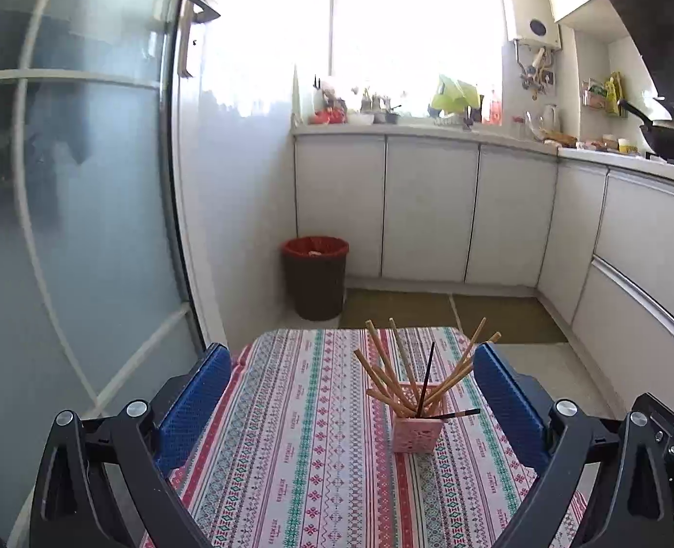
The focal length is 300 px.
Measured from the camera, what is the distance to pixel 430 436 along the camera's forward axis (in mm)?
375

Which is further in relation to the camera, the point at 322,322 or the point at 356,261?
the point at 356,261

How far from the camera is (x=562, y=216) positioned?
1013mm

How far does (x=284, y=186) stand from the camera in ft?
3.821

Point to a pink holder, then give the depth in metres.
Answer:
(417, 434), 0.376 metres

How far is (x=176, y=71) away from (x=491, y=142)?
1176 mm

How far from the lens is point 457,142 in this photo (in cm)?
108.5

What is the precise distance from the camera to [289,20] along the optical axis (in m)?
0.883

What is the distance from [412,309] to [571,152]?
0.993 meters

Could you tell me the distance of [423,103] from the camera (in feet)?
5.049

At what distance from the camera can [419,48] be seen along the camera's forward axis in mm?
1395

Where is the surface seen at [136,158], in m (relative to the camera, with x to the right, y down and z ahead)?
(-0.280, -0.154, 0.321)

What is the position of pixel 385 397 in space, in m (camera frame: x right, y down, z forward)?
(0.058, 0.152, 0.341)

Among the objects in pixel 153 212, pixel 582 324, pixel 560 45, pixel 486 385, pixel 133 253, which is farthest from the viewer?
pixel 560 45

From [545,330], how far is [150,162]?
56.72 inches

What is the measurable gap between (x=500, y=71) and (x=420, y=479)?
1985 mm

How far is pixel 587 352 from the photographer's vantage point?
0.787 meters

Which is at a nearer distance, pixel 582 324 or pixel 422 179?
pixel 582 324
